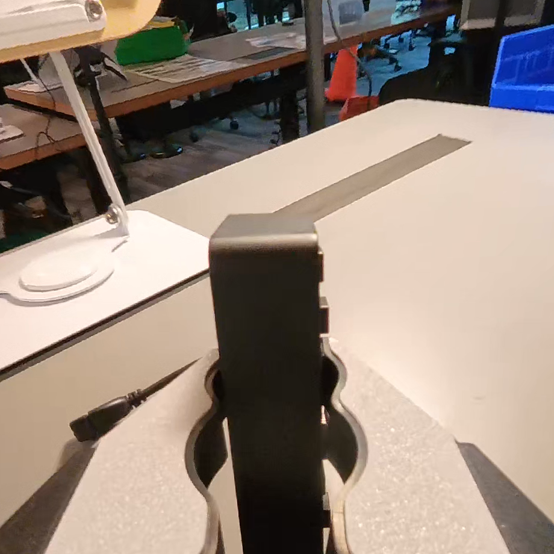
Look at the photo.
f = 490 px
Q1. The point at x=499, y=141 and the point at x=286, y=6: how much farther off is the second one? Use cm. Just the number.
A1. 472.5

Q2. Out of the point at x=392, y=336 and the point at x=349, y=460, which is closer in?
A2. point at x=349, y=460

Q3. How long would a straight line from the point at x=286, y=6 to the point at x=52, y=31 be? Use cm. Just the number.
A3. 540.1

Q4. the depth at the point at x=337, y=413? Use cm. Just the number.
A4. 10.0

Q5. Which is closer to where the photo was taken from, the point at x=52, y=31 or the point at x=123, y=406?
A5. point at x=123, y=406

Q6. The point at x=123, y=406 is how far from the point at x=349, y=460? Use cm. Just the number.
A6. 17.8

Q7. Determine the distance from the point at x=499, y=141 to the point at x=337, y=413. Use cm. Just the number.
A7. 56.0

